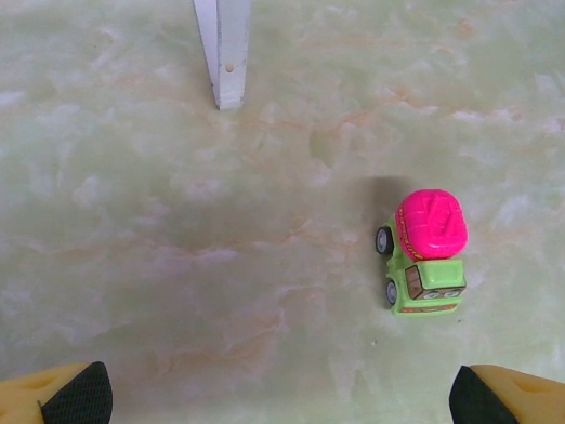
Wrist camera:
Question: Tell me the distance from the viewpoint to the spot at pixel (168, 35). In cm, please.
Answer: 21.6 centimeters

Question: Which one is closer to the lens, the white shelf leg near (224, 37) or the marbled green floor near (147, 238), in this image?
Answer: The white shelf leg

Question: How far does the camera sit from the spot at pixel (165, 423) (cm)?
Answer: 16.4 centimeters

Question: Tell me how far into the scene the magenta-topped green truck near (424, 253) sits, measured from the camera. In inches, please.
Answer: 6.7 inches

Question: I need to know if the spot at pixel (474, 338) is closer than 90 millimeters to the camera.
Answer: No

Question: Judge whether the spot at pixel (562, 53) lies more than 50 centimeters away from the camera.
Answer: No

